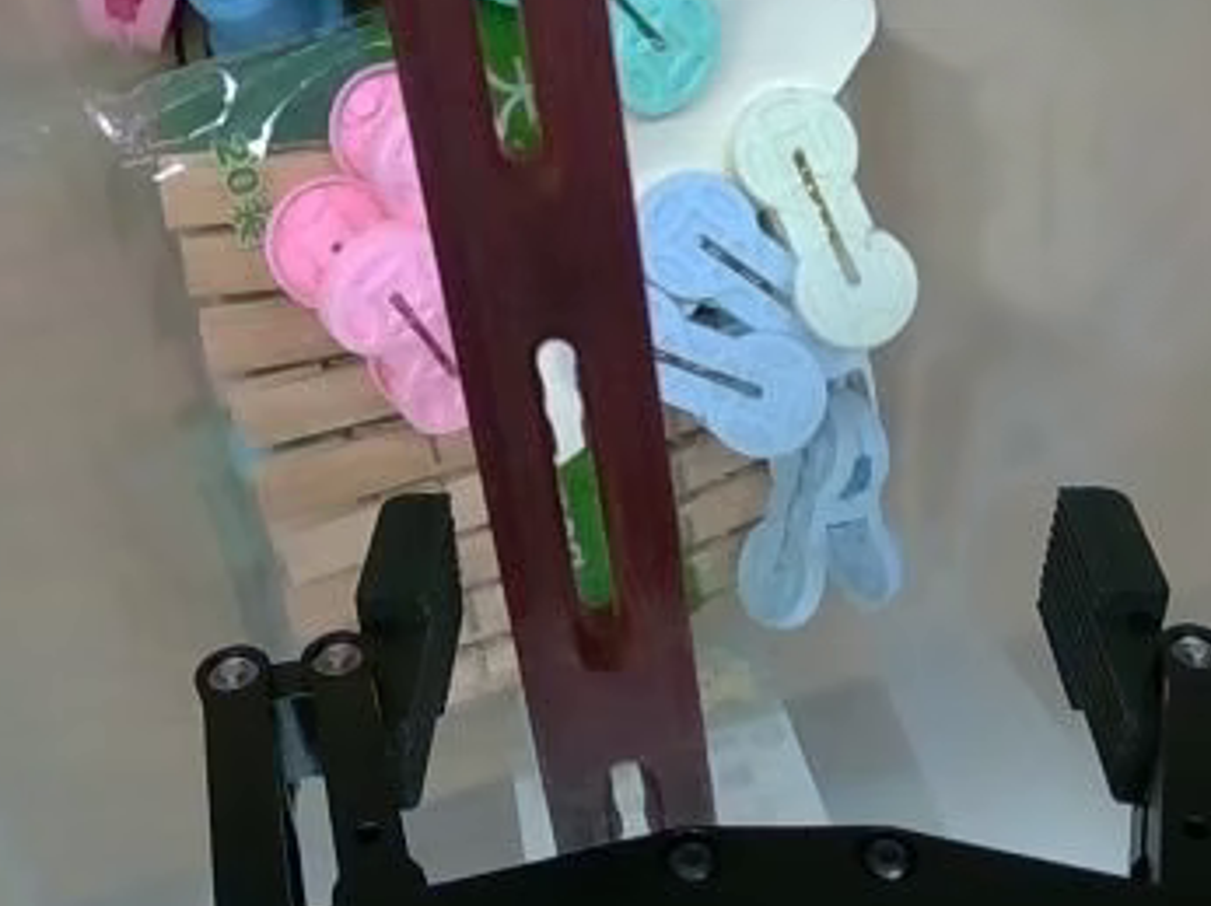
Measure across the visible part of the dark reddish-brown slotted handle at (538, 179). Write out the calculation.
Real span ≈ 1.7 cm
Opposite edges: (427, 202), (623, 163)
Apparent span = √((623 - 427)² + (202 - 163)²) = 200 px
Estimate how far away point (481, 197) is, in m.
0.118
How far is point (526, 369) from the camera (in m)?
0.126
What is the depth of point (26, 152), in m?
0.256
